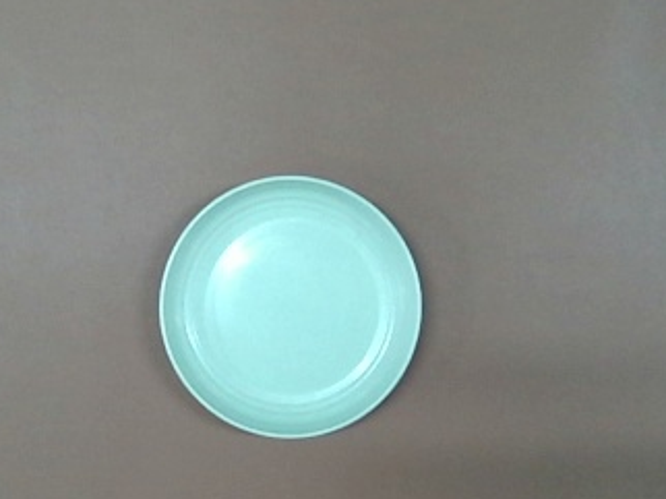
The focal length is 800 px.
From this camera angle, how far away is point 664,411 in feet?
2.15

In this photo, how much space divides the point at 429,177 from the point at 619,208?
15.1cm

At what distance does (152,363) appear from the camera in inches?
24.76

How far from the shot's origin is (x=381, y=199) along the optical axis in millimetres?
642

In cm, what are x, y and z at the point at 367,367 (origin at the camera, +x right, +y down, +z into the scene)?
(2.6, 9.3, 62.7)

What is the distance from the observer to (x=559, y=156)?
0.65 metres

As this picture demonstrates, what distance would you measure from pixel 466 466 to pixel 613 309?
0.17 meters

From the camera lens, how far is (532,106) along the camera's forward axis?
651 mm

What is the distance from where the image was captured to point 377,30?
0.64 meters

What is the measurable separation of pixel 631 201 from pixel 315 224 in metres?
0.25

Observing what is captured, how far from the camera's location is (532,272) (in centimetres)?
64.8

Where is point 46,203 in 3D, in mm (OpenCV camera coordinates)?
(-226, -36, 626)

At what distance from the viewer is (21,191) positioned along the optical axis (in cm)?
62.5

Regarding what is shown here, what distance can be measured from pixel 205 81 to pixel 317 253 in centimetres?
15.8

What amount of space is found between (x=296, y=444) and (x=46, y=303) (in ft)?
0.76

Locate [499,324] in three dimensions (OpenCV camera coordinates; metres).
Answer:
(0.131, 0.060, 0.646)

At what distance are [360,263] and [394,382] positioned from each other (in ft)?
0.31

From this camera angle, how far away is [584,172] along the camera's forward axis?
652 millimetres
